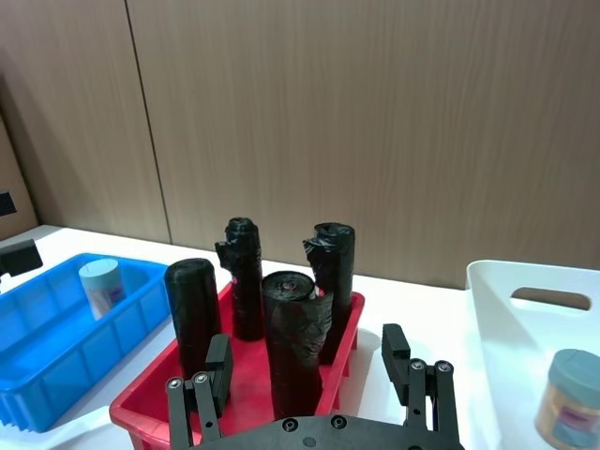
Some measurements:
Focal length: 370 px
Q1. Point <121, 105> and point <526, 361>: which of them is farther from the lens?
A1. Point <121, 105>.

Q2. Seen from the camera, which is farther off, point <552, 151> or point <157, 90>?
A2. Point <157, 90>.

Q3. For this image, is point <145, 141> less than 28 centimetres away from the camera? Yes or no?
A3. No.

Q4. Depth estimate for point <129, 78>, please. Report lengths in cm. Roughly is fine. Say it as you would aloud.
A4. Sixty-five centimetres.

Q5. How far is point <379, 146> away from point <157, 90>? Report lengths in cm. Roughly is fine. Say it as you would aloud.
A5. Forty centimetres.

